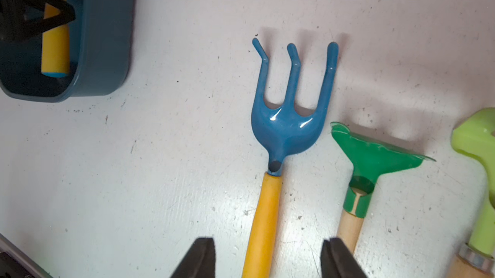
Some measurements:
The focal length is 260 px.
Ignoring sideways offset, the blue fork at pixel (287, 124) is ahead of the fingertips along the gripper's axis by 5.5 in.
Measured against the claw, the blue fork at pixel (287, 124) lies right.
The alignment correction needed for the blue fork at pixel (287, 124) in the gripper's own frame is 0.5 in to the right and 1.2 in down.
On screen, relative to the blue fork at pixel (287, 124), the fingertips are lower.
